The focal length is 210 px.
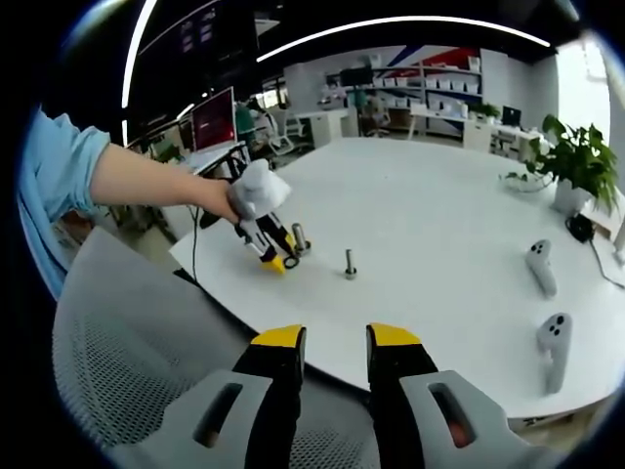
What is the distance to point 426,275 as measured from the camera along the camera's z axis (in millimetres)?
325

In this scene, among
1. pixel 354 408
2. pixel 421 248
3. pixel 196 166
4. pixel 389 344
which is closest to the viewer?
pixel 389 344

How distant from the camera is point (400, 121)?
4.75 meters

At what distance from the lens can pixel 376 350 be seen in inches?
3.19

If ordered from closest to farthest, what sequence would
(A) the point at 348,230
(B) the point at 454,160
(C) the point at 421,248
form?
1. (C) the point at 421,248
2. (A) the point at 348,230
3. (B) the point at 454,160

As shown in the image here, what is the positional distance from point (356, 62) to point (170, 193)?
6459mm

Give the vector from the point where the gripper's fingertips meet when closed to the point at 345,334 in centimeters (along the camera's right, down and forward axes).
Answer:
(1.3, 8.7, 14.0)

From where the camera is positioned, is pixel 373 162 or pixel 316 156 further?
pixel 316 156

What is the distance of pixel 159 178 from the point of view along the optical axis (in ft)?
0.69

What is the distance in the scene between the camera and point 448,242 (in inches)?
14.78

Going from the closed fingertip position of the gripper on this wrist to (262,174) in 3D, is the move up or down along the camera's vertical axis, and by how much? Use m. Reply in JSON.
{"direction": "up", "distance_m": 0.134}

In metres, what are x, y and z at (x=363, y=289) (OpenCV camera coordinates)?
(0.059, 0.091, 0.327)

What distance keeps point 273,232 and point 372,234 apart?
0.20 metres

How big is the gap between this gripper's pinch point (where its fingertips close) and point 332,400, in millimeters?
164

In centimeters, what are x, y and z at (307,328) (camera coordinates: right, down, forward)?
(-3.1, 14.1, 28.4)

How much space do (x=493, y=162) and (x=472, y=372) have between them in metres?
0.97

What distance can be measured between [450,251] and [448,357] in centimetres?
21.4

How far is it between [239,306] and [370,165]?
0.68 meters

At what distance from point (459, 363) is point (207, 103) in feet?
3.78

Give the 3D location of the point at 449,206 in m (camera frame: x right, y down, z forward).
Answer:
(0.322, -0.072, 0.476)

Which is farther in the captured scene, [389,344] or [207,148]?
[207,148]

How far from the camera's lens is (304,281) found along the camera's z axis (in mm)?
360

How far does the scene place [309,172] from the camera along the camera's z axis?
2.639ft

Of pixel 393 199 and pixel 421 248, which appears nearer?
pixel 421 248

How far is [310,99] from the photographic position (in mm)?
5497

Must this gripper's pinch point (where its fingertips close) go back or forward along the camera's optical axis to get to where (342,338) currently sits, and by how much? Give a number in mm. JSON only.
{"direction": "forward", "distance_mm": 135}

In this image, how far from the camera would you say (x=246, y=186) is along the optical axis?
253 millimetres
